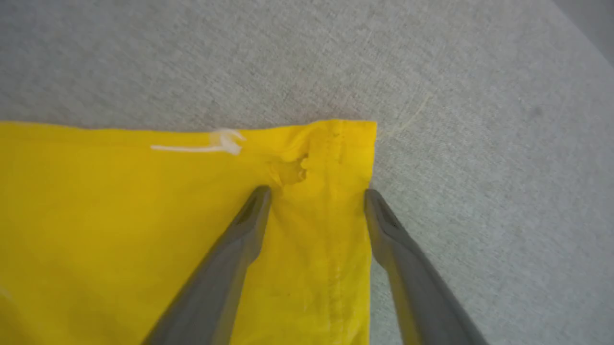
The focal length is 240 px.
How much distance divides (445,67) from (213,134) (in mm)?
102

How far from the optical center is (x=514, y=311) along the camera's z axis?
4.61 inches

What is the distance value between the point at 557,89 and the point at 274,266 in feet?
0.550

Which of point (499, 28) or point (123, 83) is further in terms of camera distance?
point (499, 28)

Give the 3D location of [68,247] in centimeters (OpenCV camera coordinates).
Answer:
(-8.9, 2.9, 8.3)

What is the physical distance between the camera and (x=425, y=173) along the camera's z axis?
103 mm

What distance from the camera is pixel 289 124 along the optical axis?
9.1 centimetres

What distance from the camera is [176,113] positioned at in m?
0.084

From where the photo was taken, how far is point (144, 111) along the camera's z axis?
82mm

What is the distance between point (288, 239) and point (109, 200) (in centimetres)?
6.9

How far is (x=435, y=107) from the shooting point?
10.3 centimetres

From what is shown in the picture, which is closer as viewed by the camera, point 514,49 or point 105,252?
point 105,252

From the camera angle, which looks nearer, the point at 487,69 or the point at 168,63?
the point at 168,63

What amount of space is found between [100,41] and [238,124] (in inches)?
2.13

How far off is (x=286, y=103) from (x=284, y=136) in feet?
0.042

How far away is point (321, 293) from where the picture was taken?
0.318ft

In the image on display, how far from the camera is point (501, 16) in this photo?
0.361ft

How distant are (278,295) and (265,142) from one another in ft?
0.203

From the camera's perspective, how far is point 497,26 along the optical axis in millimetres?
109

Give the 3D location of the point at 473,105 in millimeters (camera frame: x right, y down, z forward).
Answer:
(76, -30, 107)

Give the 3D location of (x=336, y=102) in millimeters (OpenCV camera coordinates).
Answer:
(11, -27, 94)
